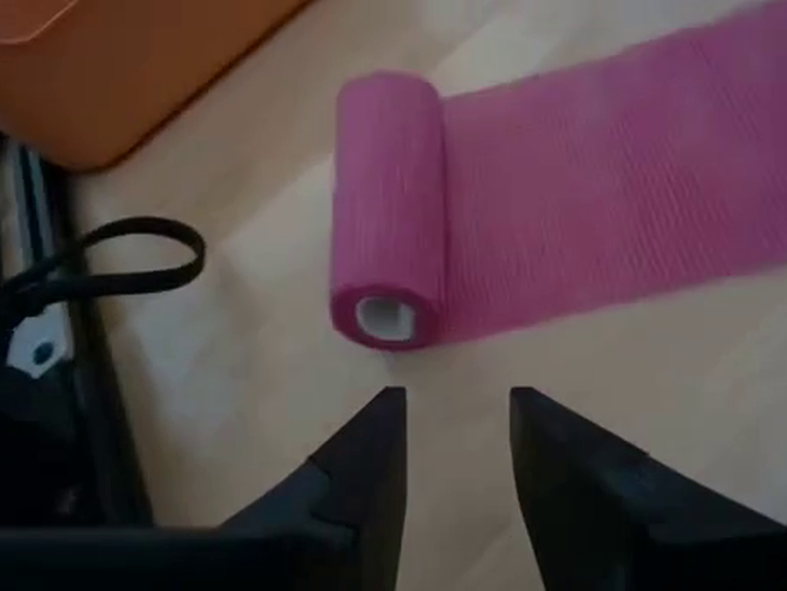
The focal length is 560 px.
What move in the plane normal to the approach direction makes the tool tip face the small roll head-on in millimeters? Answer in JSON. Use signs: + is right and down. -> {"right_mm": -15, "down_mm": -27}
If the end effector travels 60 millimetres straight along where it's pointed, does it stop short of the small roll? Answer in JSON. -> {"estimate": true}
